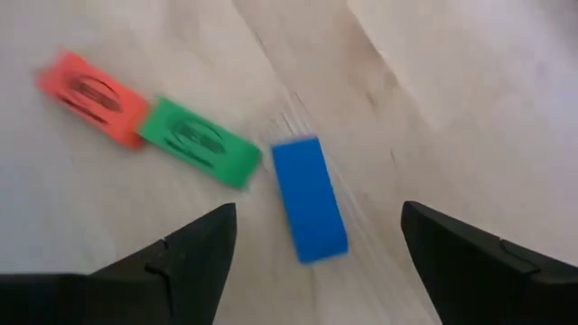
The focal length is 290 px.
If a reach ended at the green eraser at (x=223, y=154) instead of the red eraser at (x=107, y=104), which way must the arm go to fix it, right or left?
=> Left
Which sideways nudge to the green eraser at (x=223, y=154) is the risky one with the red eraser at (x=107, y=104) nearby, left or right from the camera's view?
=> Left
